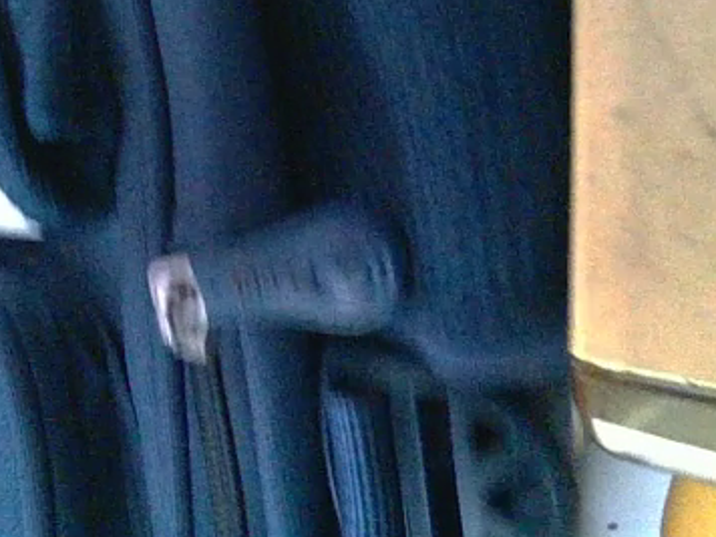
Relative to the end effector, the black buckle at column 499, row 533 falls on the right.
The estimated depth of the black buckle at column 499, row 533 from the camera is 4.0 inches.
